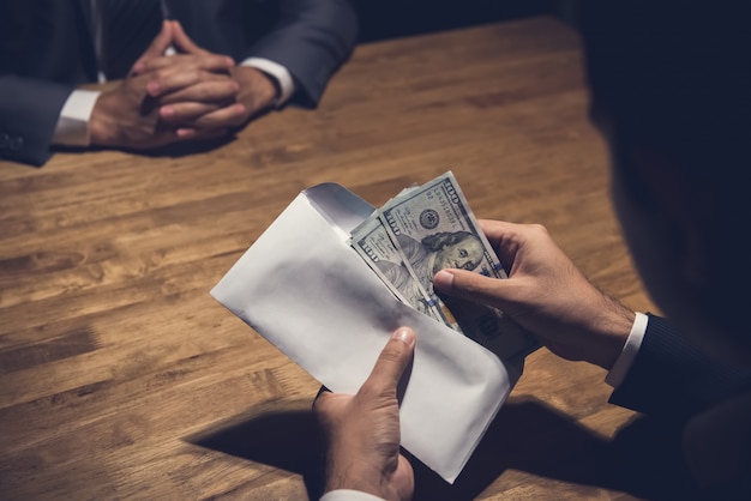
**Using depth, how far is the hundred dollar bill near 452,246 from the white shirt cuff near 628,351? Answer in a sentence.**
The 3D distance between the hundred dollar bill near 452,246 and the white shirt cuff near 628,351 comes to 164 mm.

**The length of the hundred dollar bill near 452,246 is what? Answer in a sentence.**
The longest side of the hundred dollar bill near 452,246 is approximately 157 mm.

